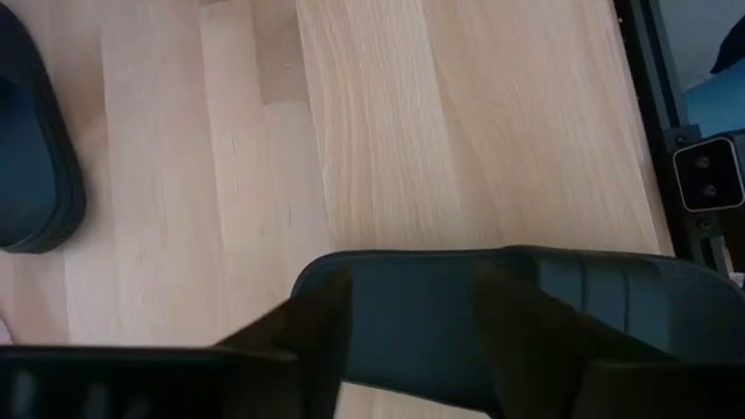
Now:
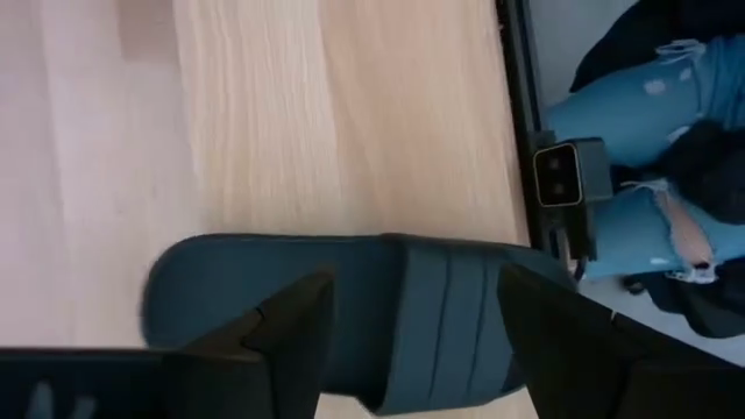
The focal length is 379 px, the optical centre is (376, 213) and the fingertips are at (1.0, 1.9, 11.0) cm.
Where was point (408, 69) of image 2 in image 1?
[520, 79]
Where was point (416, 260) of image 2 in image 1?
[547, 273]
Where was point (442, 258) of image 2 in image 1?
[577, 272]
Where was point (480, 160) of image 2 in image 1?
[608, 165]
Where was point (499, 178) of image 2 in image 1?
[633, 183]
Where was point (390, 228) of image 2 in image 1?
[514, 241]
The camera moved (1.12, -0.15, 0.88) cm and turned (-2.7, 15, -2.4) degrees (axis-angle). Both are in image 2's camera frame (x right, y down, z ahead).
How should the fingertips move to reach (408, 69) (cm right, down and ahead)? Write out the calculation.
Same point in image 1: (520, 79)
Lens distortion: small, but the parallax is too slight for a reliable depth
Depth: about 24.0 cm
Right of the camera = (x - centre x) * depth / focal length = (408 - 376) * 24.0 / 379 = 2.0 cm
Down from the camera = (y - centre y) * depth / focal length = (69 - 213) * 24.0 / 379 = -9.1 cm
From the fingertips = (right, down, depth) - fingertips = (2.0, -9.1, 24.0) - (1.0, 1.9, 11.0) = (1.0, -11.0, 13.0) cm
Would the fingertips close on that exact spot? no
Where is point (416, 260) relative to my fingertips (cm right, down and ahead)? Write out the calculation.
Same point in image 1: (547, 273)
Lens distortion: small, but the parallax is too slight for a reliable depth
Depth: about 18.1 cm
Right of the camera = (x - centre x) * depth / focal length = (416 - 376) * 18.1 / 379 = 1.9 cm
Down from the camera = (y - centre y) * depth / focal length = (260 - 213) * 18.1 / 379 = 2.2 cm
From the fingertips = (right, down, depth) - fingertips = (1.9, 2.2, 18.1) - (1.0, 1.9, 11.0) = (0.9, 0.3, 7.1) cm
Would the fingertips close on that exact spot? no
